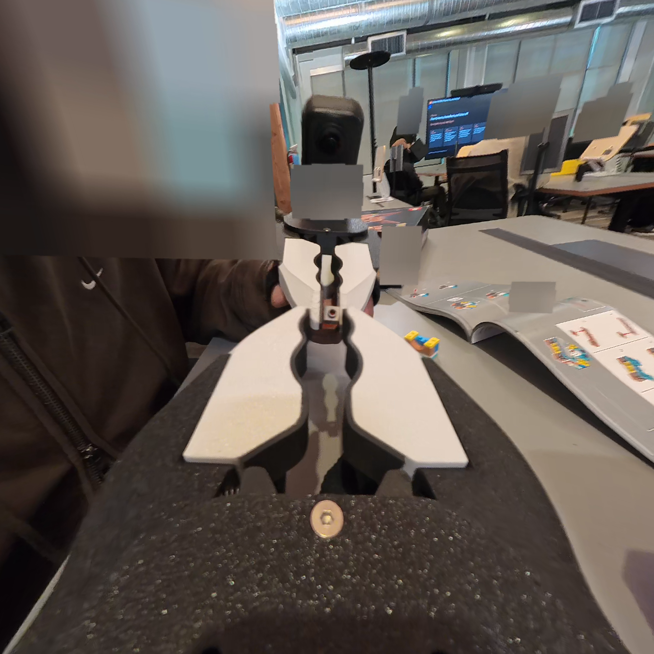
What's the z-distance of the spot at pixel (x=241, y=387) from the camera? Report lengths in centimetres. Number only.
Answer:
8.1
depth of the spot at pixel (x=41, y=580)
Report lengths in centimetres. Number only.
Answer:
17.7
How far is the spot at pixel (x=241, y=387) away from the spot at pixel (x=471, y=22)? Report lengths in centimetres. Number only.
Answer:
720.9
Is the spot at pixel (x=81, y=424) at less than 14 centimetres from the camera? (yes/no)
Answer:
No
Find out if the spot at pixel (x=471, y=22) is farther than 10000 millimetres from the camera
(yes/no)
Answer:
No
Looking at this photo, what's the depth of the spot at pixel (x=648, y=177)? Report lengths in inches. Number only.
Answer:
72.5
